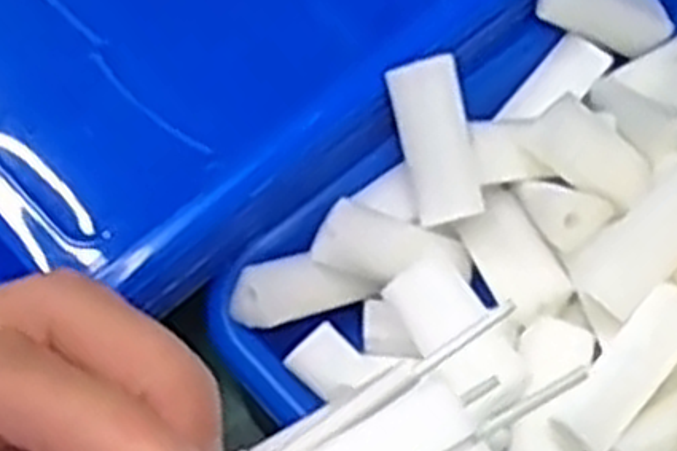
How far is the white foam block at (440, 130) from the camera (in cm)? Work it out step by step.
Edges: (418, 61), (455, 222)
Actual size: about 4.7 cm
Apparent size = sqrt((455 - 418)^2 + (222 - 61)^2) = 165 px
Focal length: about 1150 px
Depth = focal length * actual size / apparent size = 1150 * 4.7 / 165 = 32.8 cm
